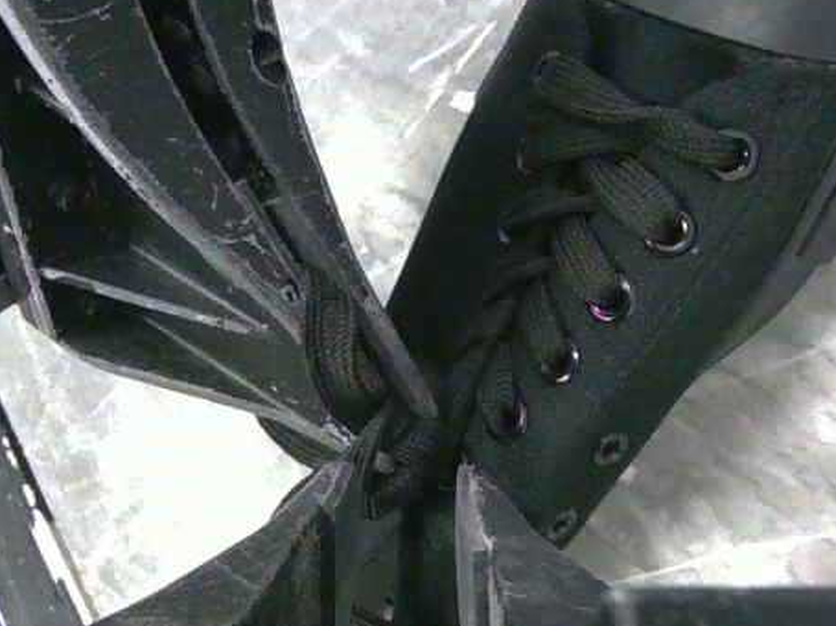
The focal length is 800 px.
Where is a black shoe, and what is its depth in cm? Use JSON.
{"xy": [696, 98], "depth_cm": 14.6}
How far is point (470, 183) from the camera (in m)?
0.186
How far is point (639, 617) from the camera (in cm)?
3.5
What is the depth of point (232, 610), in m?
0.082
